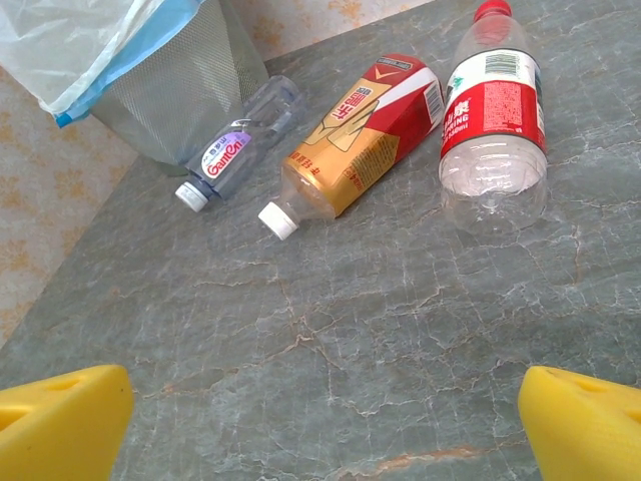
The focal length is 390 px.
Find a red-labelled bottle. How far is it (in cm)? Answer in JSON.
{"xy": [493, 170], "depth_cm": 22.4}
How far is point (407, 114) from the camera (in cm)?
31.1
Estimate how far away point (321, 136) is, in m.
0.309
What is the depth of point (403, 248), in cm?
28.9
